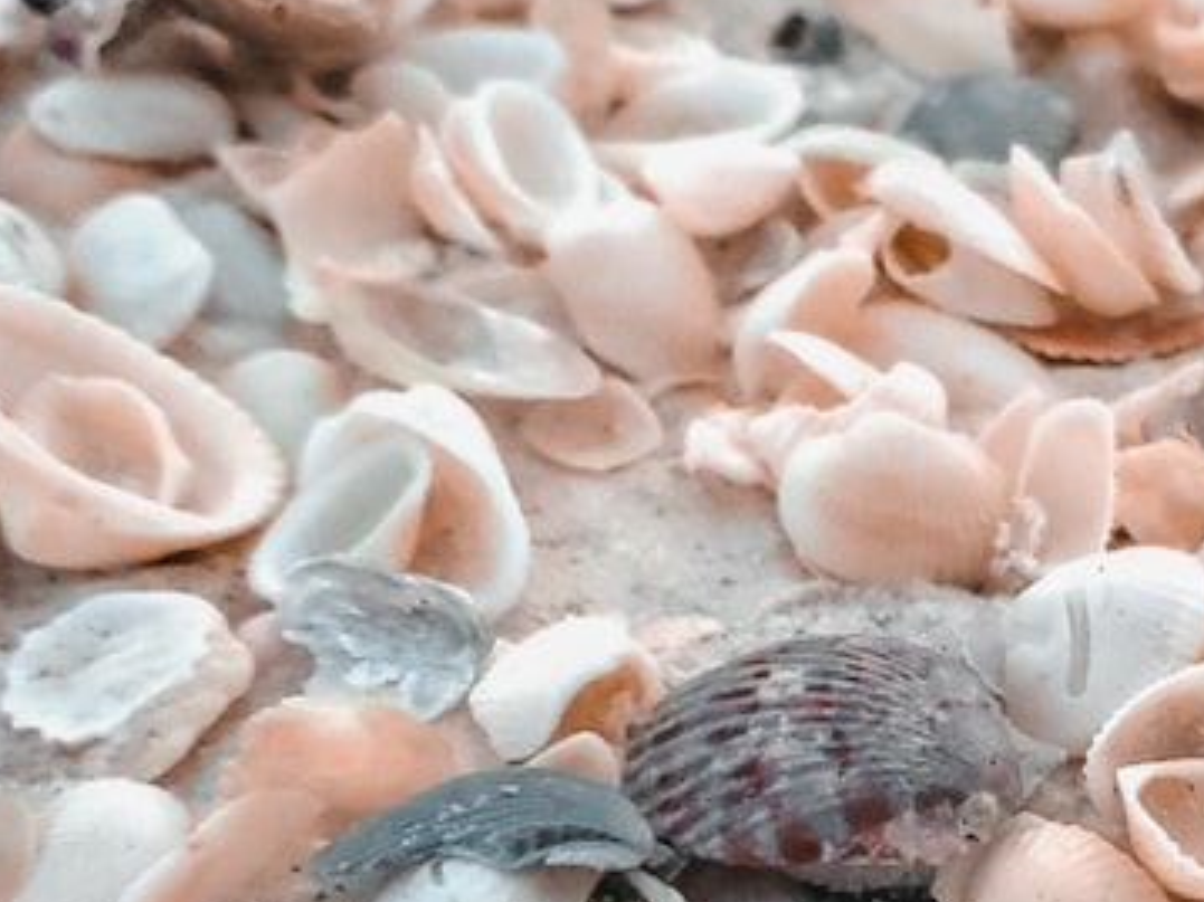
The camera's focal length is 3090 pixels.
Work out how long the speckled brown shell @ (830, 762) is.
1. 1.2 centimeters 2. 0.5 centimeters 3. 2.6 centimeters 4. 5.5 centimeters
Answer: 3
